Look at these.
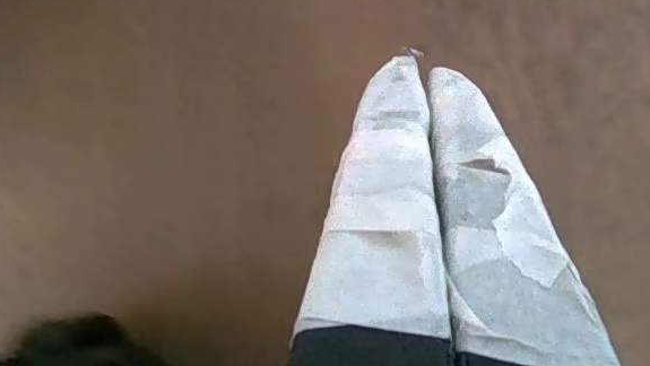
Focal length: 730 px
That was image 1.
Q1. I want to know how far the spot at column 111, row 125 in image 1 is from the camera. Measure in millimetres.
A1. 718 mm.

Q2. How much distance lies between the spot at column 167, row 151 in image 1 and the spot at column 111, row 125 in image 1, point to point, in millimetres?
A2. 64 mm.

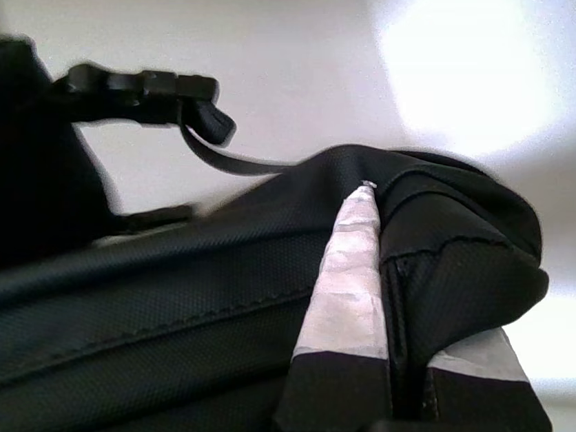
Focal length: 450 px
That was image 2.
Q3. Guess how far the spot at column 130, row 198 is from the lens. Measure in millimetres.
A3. 449 mm.

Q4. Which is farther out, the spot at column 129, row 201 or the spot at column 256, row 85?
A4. The spot at column 256, row 85.

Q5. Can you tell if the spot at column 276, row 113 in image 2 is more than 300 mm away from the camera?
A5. Yes.

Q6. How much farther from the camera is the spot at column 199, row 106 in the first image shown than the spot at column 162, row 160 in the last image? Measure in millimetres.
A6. 230 mm.

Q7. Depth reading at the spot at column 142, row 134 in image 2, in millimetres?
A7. 468 mm.

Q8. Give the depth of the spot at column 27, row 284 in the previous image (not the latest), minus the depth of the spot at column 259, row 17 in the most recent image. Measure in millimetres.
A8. 155 mm.

